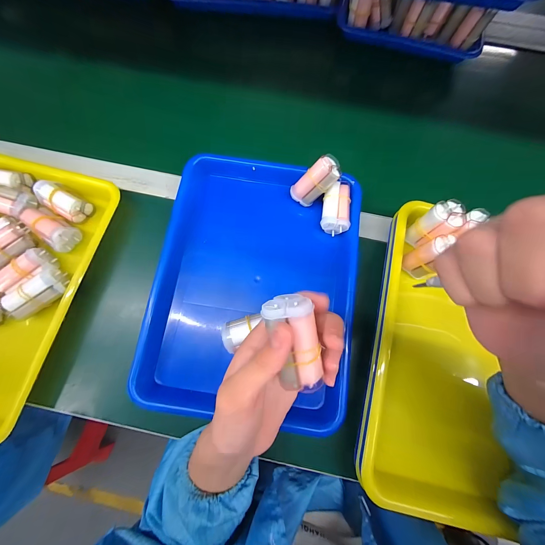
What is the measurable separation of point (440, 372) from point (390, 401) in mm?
69

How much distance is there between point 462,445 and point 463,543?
40.5 centimetres

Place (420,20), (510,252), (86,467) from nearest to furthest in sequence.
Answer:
(510,252) → (420,20) → (86,467)

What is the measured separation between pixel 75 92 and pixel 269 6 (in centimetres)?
60.3

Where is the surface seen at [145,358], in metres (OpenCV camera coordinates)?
(-0.151, 0.101, 0.288)

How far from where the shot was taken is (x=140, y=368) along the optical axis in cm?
28.3

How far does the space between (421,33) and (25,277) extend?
712 mm

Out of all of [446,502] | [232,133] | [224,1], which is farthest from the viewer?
[232,133]

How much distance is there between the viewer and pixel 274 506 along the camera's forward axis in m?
0.258

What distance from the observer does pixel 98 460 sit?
93.4 centimetres

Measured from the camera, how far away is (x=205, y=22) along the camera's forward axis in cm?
53.2

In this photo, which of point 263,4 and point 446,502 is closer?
point 446,502

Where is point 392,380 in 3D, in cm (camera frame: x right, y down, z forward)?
(15.4, 13.8, 31.1)

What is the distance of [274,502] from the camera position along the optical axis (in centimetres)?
26.2

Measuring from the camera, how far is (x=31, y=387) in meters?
0.292

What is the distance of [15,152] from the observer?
1.767ft

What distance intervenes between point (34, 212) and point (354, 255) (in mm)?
427

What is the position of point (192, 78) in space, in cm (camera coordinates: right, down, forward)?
(-19.9, -48.5, 60.6)

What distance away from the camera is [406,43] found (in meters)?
0.424

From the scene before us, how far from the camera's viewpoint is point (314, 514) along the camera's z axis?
0.988 ft

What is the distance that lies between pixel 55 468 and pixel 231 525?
0.837 metres

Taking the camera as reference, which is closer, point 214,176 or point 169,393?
point 169,393

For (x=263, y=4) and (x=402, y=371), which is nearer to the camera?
(x=402, y=371)
